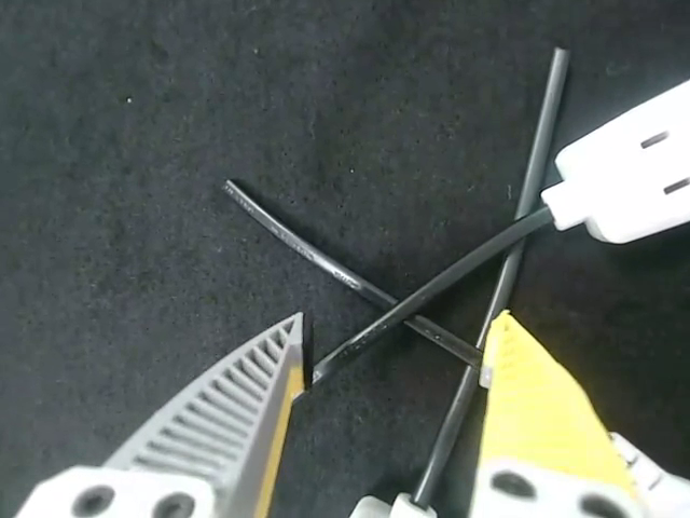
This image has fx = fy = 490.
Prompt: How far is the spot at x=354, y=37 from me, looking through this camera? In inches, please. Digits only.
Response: 5.8

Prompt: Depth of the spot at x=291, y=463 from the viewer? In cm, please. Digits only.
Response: 14.9

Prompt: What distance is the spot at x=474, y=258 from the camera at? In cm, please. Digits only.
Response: 14.0

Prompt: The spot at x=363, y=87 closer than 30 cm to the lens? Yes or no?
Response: yes

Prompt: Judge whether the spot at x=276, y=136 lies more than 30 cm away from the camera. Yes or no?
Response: no

